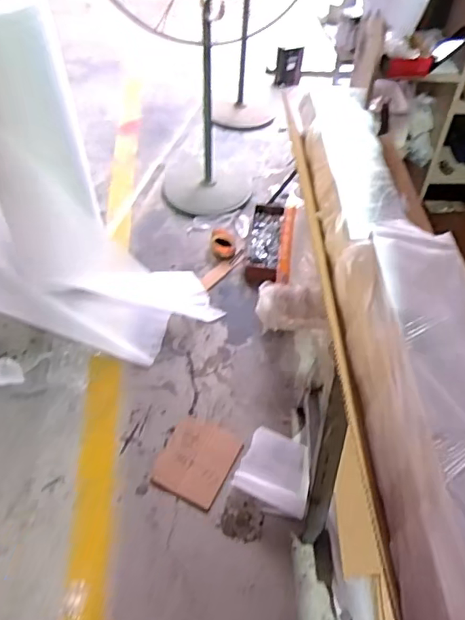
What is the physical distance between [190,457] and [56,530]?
0.406m

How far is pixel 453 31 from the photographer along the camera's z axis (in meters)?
1.582

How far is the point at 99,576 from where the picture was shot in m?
1.529

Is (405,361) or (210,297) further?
(210,297)

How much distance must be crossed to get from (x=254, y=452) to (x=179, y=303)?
68.4cm

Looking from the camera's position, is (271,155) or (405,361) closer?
(405,361)

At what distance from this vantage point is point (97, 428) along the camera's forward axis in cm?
177.1

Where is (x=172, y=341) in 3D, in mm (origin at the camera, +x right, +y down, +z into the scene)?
(-216, 109, 2009)

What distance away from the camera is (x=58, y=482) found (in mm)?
1688

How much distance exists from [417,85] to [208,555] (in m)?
1.684

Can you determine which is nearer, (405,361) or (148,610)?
(405,361)

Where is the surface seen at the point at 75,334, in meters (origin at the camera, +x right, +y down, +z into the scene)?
(-0.551, 0.075, 1.948)

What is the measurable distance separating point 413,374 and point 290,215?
1290 millimetres

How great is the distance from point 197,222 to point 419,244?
169.1cm

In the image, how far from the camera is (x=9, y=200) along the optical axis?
5.698ft

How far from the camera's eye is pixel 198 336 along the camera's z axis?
203.0 centimetres

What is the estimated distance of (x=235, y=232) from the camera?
2.317 metres

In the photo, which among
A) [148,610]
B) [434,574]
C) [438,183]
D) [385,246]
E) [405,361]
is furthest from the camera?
[438,183]

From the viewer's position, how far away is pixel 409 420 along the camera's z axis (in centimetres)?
66.6

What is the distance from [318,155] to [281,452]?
0.961 m

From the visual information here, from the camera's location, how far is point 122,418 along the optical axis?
1.789m

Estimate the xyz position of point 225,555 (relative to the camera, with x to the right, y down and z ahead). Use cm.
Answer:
(-1.0, 67.8, 155.3)

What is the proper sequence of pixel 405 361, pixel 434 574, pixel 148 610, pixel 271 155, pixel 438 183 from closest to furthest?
pixel 434 574 < pixel 405 361 < pixel 148 610 < pixel 438 183 < pixel 271 155
